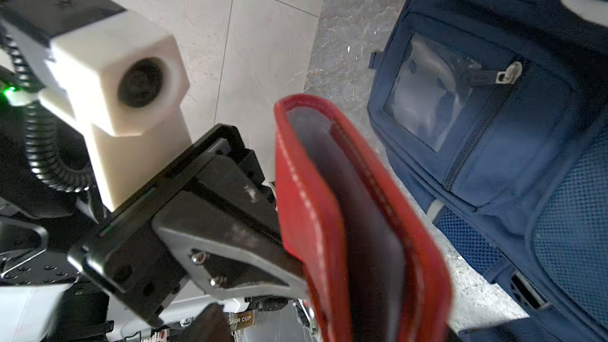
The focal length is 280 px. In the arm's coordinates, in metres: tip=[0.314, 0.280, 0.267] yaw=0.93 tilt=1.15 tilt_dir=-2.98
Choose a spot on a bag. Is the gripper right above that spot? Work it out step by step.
Bag: at (562, 202)
Going straight down, the gripper lands at: (537, 268)
Error right in the image ≈ 0.026 m
Error up in the image ≈ 0.038 m
Image right, in the arm's axes = (cos(yaw), sin(yaw)) = (cos(0.93), sin(0.93)) = (0.598, 0.802)
Image up, in the arm's axes = (-sin(yaw), cos(yaw)) = (-0.802, 0.598)
Move = error right · image right + error up · image up = 0.026 · (0.598, 0.802) + 0.038 · (-0.802, 0.598) = (-0.015, 0.044) m
Goal = tip + move = (0.314, 0.280) + (-0.015, 0.044) = (0.299, 0.324) m
Length of the move = √((-0.015)² + 0.044²) = 0.046 m
Lined up (within 0.02 m)? 0.046 ≥ 0.02, so no
